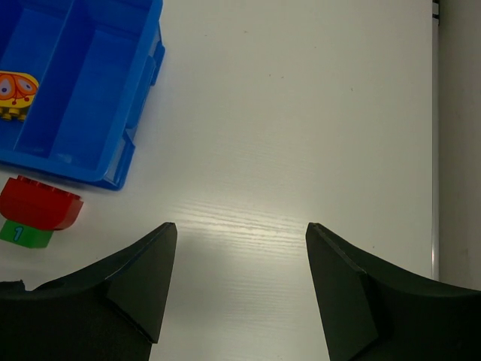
which direction does the red lego @ x=35, y=204 need to go to line up with the gripper, right or left as seen in the picture? Return JSON. Answer: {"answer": "right"}
Going by the photo, to move the yellow lego @ x=19, y=86 to where the blue tray @ x=94, y=53 is, would you go right or left? Return JSON. Answer: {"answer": "right"}
Is rightward gripper motion going to take it toward the green brick @ x=17, y=233? Return JSON. Answer: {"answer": false}
When the green brick @ x=17, y=233 is moved to the yellow lego @ x=19, y=86, is the motion up or down in the image? Return JSON. Answer: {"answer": "up"}
